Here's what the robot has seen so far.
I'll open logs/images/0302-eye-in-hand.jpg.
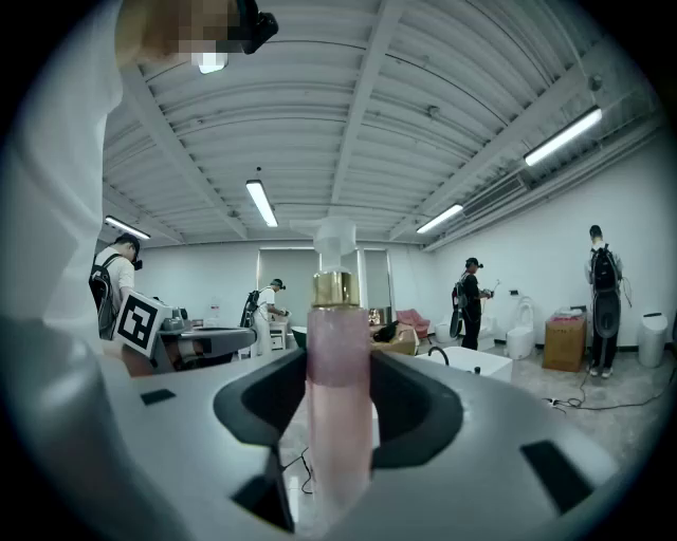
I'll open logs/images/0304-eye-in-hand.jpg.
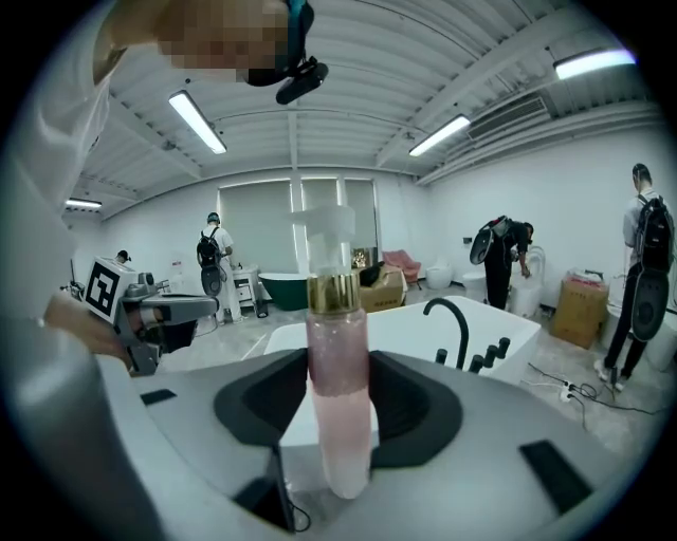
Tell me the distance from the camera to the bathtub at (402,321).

~0.92m

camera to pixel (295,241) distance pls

~3.19m

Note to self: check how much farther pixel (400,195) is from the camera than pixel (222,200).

~0.90m

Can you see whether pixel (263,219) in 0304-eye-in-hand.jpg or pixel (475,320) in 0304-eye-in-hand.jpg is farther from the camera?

pixel (263,219) in 0304-eye-in-hand.jpg

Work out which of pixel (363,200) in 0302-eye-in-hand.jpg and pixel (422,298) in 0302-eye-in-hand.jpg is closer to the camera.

pixel (363,200) in 0302-eye-in-hand.jpg

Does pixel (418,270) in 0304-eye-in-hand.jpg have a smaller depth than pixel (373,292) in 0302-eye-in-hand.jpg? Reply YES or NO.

YES

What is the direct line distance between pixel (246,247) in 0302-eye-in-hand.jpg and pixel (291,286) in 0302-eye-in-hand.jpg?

~1.49m

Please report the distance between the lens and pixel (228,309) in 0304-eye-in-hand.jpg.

~2.48m

